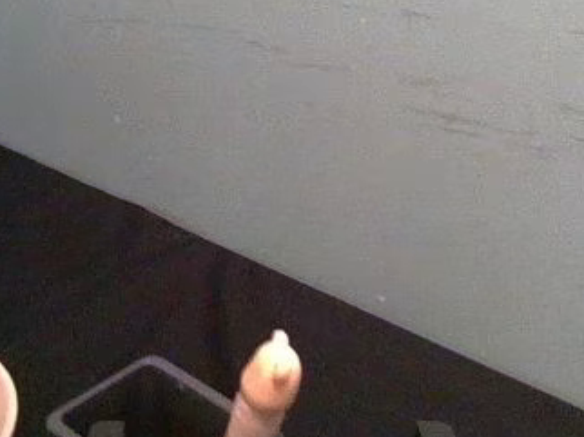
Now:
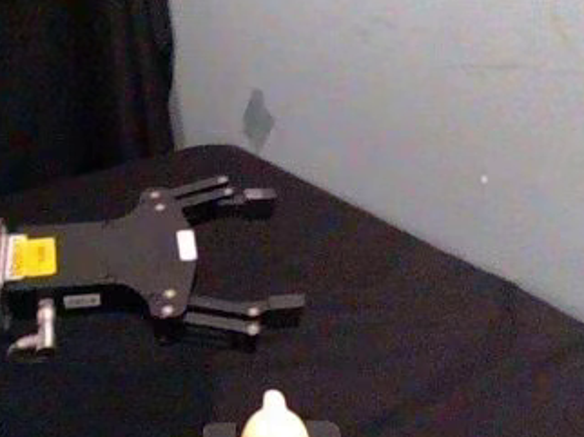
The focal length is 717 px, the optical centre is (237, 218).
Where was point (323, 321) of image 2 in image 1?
out of view
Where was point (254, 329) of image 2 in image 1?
out of view
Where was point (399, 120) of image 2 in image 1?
[48, 69]
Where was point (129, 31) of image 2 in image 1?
out of view
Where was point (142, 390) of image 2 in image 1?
out of view
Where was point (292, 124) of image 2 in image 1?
out of view
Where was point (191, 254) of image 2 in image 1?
out of view
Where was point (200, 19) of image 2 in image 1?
out of view
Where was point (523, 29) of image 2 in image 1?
out of view
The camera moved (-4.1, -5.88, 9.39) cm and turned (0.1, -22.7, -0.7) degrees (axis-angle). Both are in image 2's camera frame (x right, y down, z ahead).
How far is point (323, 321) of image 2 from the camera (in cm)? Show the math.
Same point in image 1: out of view, so can't triangulate
Depth by eye ≈ 52.9 cm
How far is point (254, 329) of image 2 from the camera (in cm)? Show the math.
Same point in image 1: out of view, so can't triangulate
Depth by eye ≈ 34.0 cm
